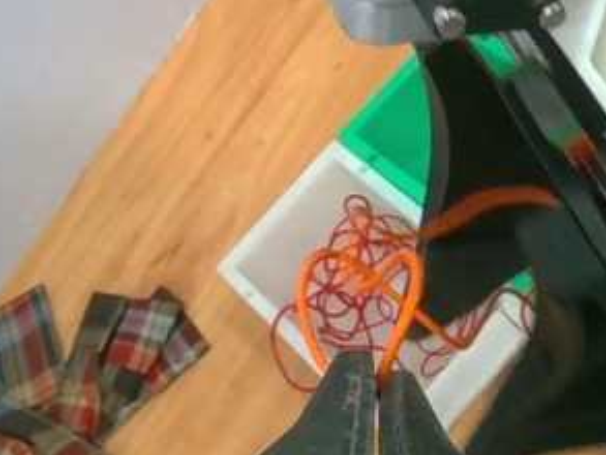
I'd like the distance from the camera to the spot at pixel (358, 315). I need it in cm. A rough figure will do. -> Approximately 63 centimeters.
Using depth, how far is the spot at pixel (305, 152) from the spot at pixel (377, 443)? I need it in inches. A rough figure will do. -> Close to 24 inches.
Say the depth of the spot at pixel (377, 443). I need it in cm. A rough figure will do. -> Looks like 11 centimeters.
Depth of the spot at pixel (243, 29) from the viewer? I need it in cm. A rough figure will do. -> 81 centimeters, roughly.
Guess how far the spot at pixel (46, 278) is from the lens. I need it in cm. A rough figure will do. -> About 78 centimeters from the camera.
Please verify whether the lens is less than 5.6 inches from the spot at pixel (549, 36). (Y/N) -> N.
